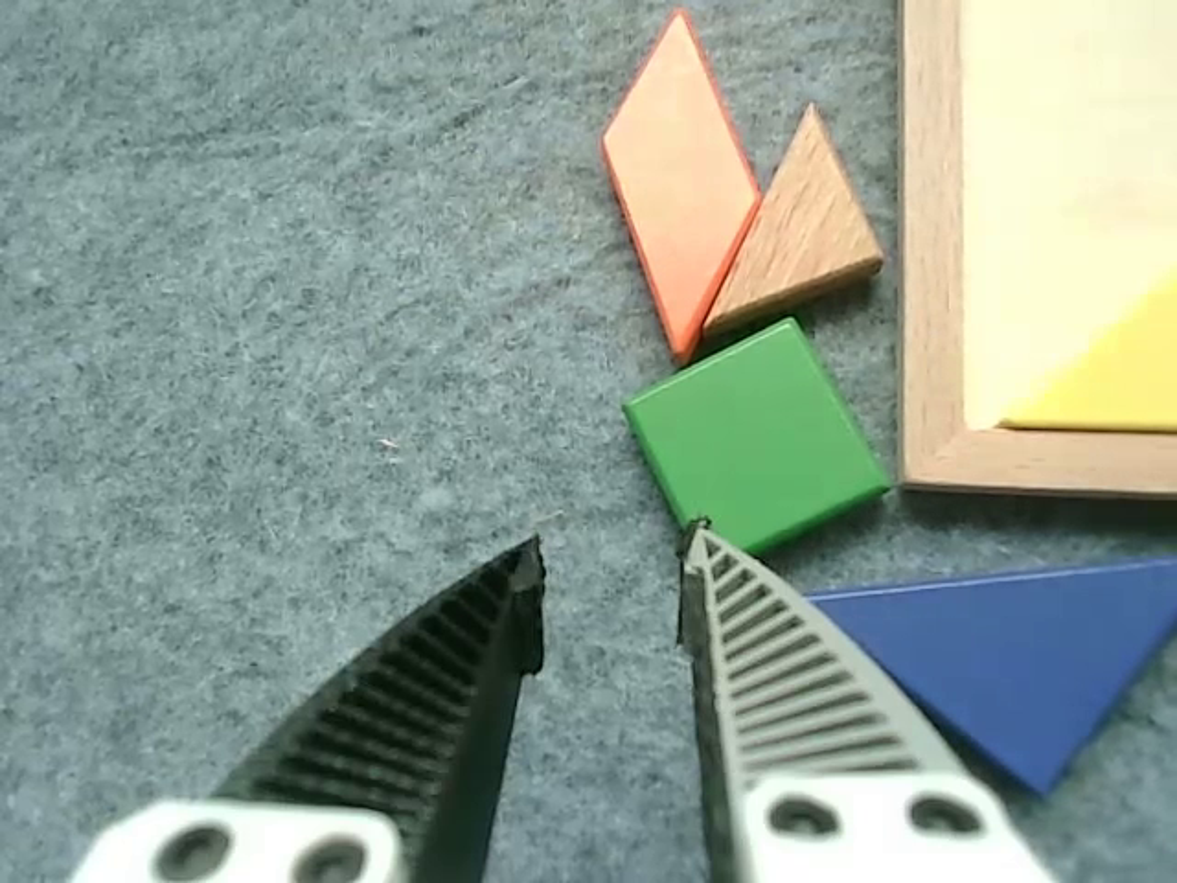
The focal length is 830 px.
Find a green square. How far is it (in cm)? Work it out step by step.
Position in the image: (754, 446)
Edges: (664, 490), (843, 401)
Span in the image = √((843 − 664)² + (490 − 401)²) = 200 px
Physical span ≈ 3.5 cm
Distance = focal length × physical span / span in the image = 830 × 3.5 / 200 = 14.5 cm
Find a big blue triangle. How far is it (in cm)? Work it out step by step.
Position in the image: (1019, 661)
Edges: (993, 577), (1012, 775)
Span in the image = √((1012 − 993)² + (775 − 577)²) = 199 px
Physical span ≈ 3.0 cm
Distance = focal length × physical span / span in the image = 830 × 3.0 / 199 = 12.5 cm
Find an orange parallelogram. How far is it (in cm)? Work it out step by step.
Position in the image: (685, 183)
Edges: (623, 206), (747, 162)
Span in the image = √((747 − 623)² + (206 − 162)²) = 132 px
Physical span ≈ 2.5 cm
Distance = focal length × physical span / span in the image = 830 × 2.5 / 132 = 15.7 cm
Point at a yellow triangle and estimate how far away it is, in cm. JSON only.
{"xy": [1117, 387], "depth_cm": 13.5}
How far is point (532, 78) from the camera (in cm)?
18.3
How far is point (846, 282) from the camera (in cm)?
15.3
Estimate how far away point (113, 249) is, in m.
0.199
